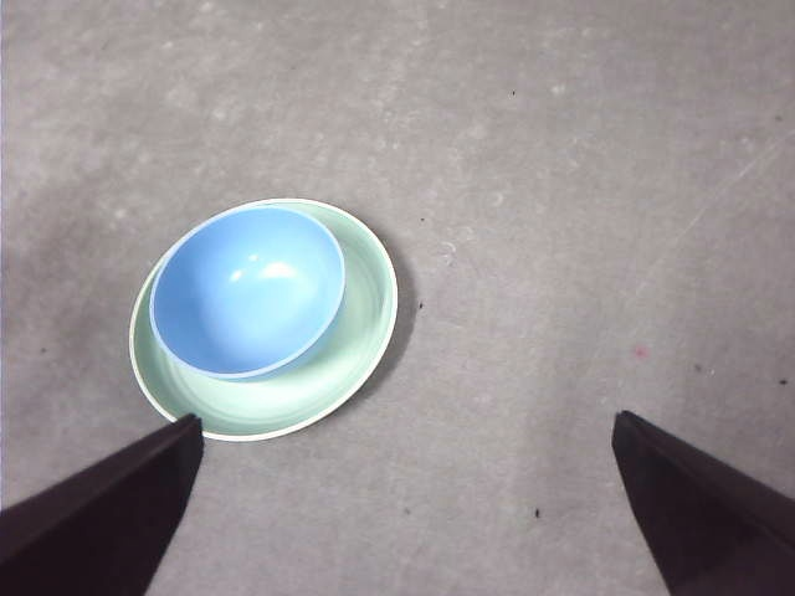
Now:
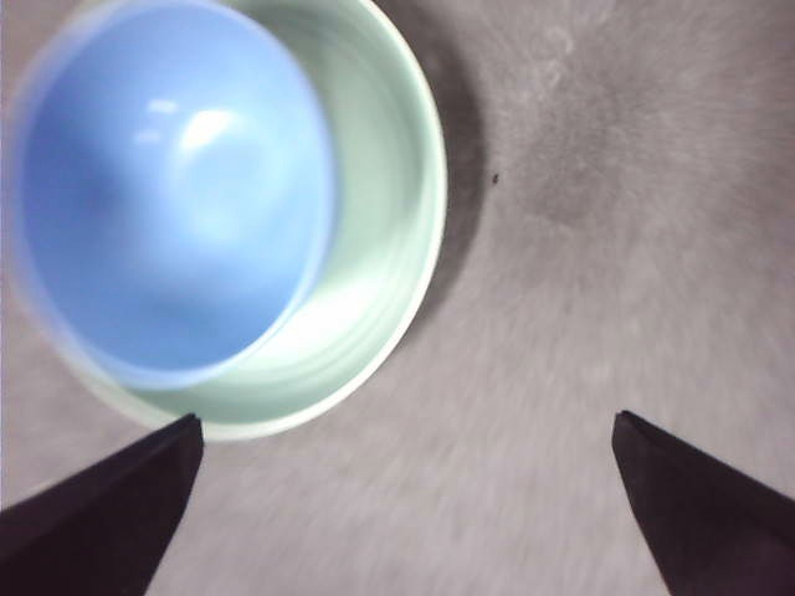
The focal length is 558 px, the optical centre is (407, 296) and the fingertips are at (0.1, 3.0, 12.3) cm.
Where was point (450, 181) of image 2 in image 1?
[398, 303]
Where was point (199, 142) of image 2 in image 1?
[263, 282]
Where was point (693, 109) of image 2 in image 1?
[513, 274]
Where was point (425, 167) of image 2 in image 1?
[385, 294]
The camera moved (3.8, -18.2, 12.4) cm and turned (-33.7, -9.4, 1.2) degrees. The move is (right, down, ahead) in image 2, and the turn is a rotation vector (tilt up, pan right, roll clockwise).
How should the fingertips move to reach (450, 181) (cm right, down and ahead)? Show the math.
Same point in image 1: (398, 303)
Lens distortion: small
Without the rotation = (398, 303) rotated by (33.7, 9.4, -1.2) degrees = (497, -70)
Disparity in y = -70 - 181 = -251 px
Pixels from centre = -70 - 296 = -366 px
Depth = (focal length * move down - pixels from centre * move ahead) / disparity = (558 * (-18.2) - (-366) * 12.4) / (-251) = (-10155.6 - (-4538.4)) / (-251) = -5617.2 / (-251) = 22.4 cm
Right of the camera = (x - centre x) * depth / focal length = (450 - 407) * 22.4 / 558 = 1.7 cm
Down from the camera = (y - centre y) * depth / focal length = (181 - 296) * 22.4 / 558 = -4.6 cm
Offset = (right, down, depth) - fingertips = (1.7, -4.6, 22.4) - (0.1, 3.0, 12.3) = (1.6, -7.6, 10.1) cm
Is that point where the fingertips would close? no
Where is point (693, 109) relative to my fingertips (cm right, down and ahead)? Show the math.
Same point in image 1: (513, 274)
Lens distortion: small
Without the rotation = (513, 274) rotated by (33.7, 9.4, -1.2) degrees = (649, -127)
Disparity in y = -127 - 109 = -236 px
Pixels from centre = -127 - 296 = -423 px
Depth = (focal length * move down - pixels from centre * move ahead) / disparity = (558 * (-18.2) - (-423) * 12.4) / (-236) = (-10155.6 - (-5245.2)) / (-236) = -4910.4 / (-236) = 20.8 cm
Right of the camera = (x - centre x) * depth / focal length = (693 - 407) * 20.8 / 558 = 10.7 cm
Down from the camera = (y - centre y) * depth / focal length = (109 - 296) * 20.8 / 558 = -7.0 cm
Offset = (right, down, depth) - fingertips = (10.7, -7.0, 20.8) - (0.1, 3.0, 12.3) = (10.6, -10.0, 8.5) cm
Is that point where the fingertips would close? no
